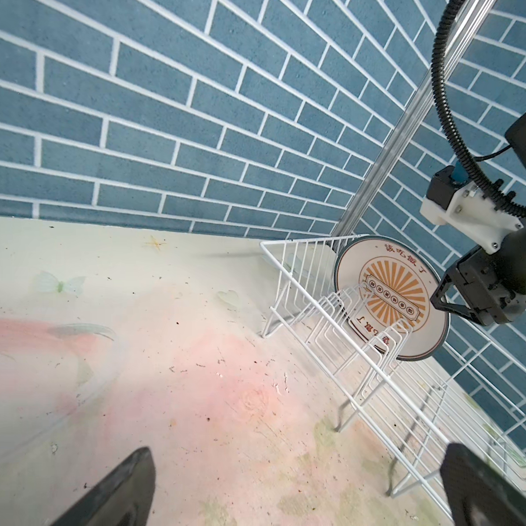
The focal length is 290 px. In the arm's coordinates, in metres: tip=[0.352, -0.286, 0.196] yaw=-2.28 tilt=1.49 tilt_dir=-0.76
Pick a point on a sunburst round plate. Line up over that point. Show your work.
Sunburst round plate: pixel (377, 261)
Where the gripper would land: below the picture
Gap right in the picture ≈ 0.172 m
Gap up in the picture ≈ 0.352 m
Picture right, in the arm's axes = (cos(yaw), sin(yaw)) = (cos(-2.28), sin(-2.28)) = (-0.651, -0.759)
Picture up, in the arm's axes = (-sin(yaw), cos(yaw)) = (0.759, -0.651)
Move = gap right × picture right + gap up × picture up = 0.172 × (-0.651, -0.759) + 0.352 × (0.759, -0.651) = (0.155, -0.360) m
New position = tip + move = (0.352, -0.286) + (0.155, -0.360) = (0.507, -0.646) m
Distance to move = √(0.155² + (-0.360)²) = 0.392 m
Already lined up (within 0.02 m)? 0.392 ≥ 0.02, so no
